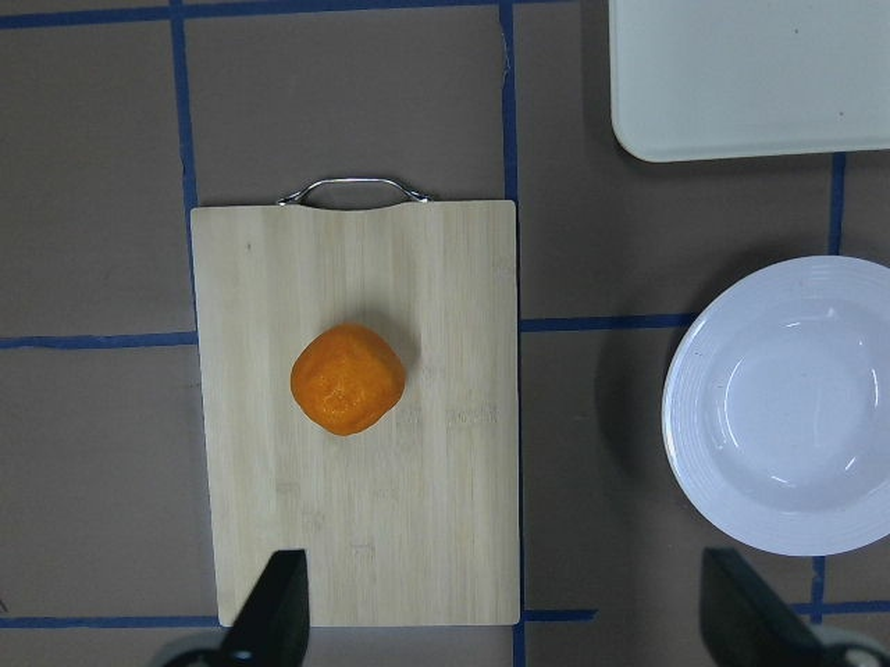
Q: Robot, is the orange under 20 cm from your finger tips? Yes or no?
A: no
